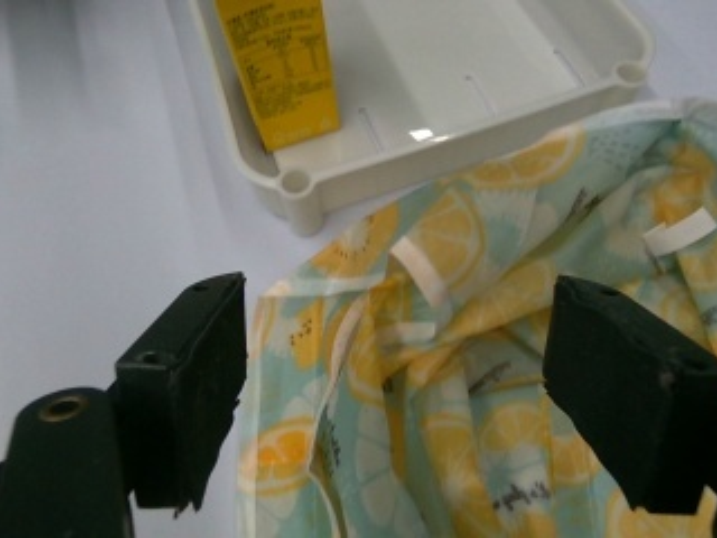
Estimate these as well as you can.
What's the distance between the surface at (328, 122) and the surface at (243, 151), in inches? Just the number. 2.2
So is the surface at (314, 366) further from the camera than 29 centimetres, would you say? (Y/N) N
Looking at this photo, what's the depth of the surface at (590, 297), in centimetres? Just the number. 8.9
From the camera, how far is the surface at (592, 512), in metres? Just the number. 0.184
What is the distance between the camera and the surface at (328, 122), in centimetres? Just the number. 25.2
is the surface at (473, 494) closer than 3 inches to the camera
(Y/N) N
